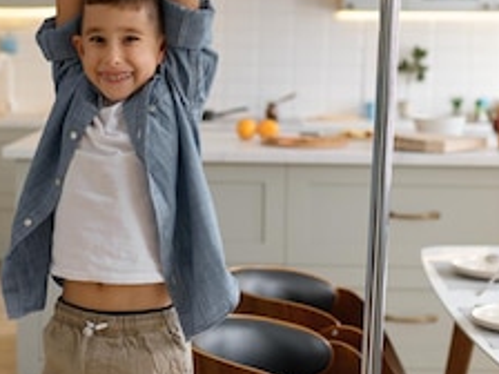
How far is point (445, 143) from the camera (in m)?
4.850
